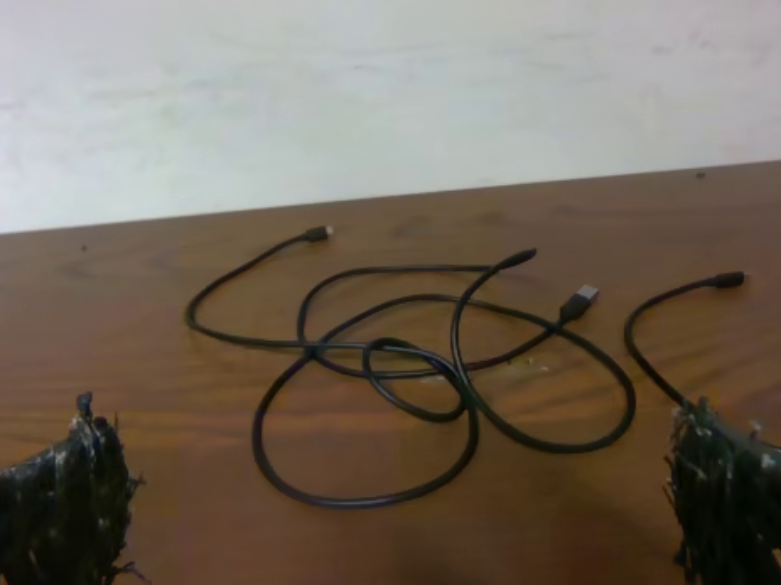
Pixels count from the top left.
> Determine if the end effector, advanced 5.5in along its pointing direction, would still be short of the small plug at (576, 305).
Yep.
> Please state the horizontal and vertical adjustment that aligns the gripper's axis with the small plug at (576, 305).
Right by 5.2in; down by 4.3in.
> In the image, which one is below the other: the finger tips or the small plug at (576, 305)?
The finger tips.
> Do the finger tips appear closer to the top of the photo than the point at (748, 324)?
Nope.
